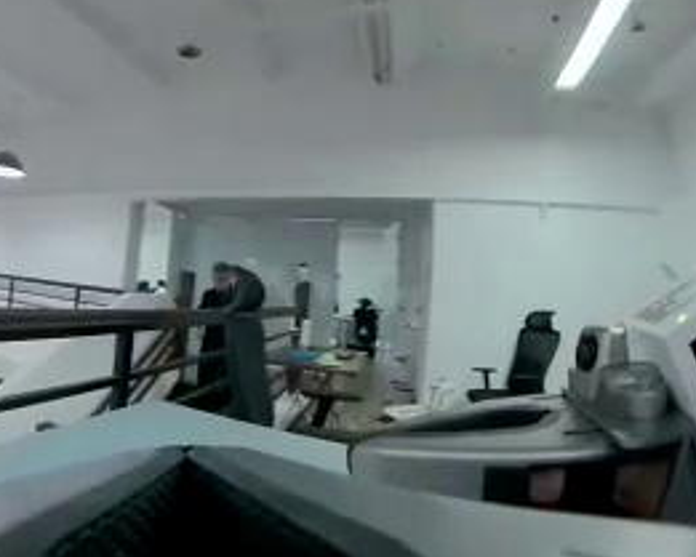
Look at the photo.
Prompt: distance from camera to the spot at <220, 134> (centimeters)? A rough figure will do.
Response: 423

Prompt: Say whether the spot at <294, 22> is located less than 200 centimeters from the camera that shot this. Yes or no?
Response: no

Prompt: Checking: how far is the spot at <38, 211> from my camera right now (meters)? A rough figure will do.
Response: 4.12

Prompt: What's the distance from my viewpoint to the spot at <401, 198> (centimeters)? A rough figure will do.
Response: 412

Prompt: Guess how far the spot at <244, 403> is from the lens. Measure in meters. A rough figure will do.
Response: 1.22

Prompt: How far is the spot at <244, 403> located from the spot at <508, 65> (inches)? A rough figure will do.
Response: 162

